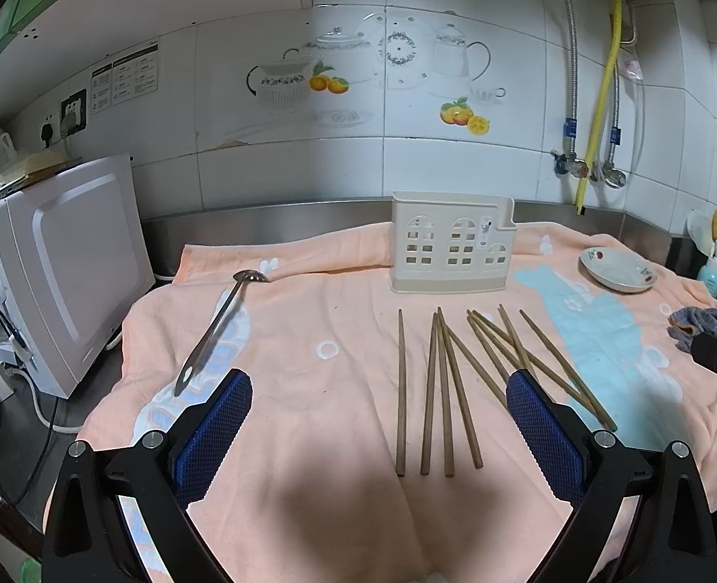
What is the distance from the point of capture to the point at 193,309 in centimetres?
38.9

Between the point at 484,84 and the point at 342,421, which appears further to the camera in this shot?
the point at 484,84

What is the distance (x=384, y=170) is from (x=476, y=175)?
6.96 inches

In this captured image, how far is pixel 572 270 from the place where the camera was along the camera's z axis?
20.89 inches

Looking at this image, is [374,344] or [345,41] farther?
[345,41]

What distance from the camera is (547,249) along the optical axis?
578 millimetres

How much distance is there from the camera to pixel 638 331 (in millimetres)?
339

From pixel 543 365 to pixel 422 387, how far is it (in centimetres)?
14.8

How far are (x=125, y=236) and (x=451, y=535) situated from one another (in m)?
0.544

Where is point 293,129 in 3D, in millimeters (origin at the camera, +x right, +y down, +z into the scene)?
(-112, -268, 466)

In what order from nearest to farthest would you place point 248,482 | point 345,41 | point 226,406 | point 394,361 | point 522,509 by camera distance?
point 226,406, point 522,509, point 248,482, point 394,361, point 345,41

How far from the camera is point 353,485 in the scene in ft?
0.691

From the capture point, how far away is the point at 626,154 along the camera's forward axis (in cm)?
50.7

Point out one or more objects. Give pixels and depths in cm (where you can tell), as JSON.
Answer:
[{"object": "white microwave", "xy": [71, 270]}, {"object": "peach towel", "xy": [325, 321], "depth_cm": 40.2}, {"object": "cream holder", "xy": [451, 244], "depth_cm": 43.1}, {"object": "long metal spoon", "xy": [219, 323], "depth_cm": 39.5}]

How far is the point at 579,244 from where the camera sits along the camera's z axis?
0.561 meters

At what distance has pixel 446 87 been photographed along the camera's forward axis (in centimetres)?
44.7

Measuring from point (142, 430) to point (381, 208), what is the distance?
475 mm

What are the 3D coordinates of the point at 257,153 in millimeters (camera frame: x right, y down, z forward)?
(-174, -232, 479)
